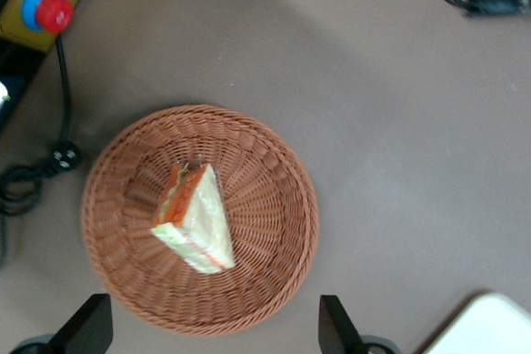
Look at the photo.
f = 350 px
Q1. Compare the basket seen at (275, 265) and the sandwich: which is nearer the fingertips?
A1. sandwich

